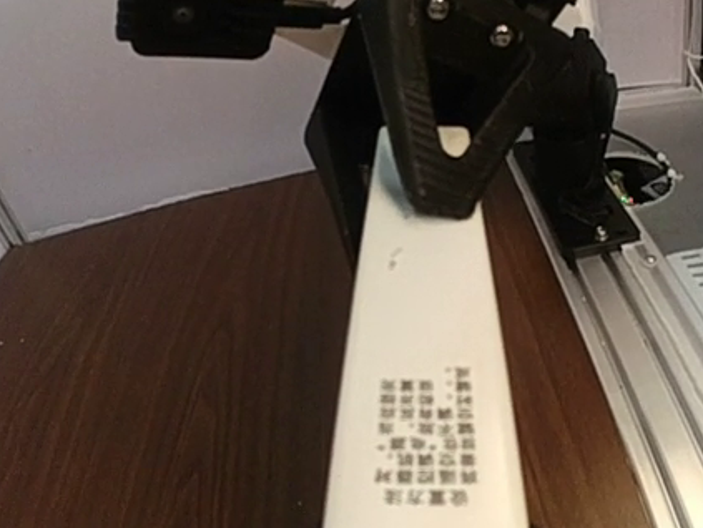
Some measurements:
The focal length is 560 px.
Would the point at [270, 477] be more than 6 inches from the camera in this shot? Yes or no?
Answer:
Yes.
How far does the point at [539, 102] lie from the point of view of this shot (inches)?
Answer:
About 6.0 inches.
Judging from the image, how far is the point at [667, 132] from the point at [527, 186] (inches)?
Answer:
About 7.6 inches.
I'd like the distance from the camera to the point at [178, 429]. Report lengths in inches.
Answer:
About 15.3 inches.
what is distance of the point at [527, 186] to the camera
Report lengths in inches.
Answer:
About 20.4 inches.
Judging from the image, how far is the point at [417, 234] from the point at [105, 337] (inches)?
Answer:
About 17.9 inches.
the point at [105, 337] further from lens than the point at [417, 234]
Yes or no?
Answer:
Yes.
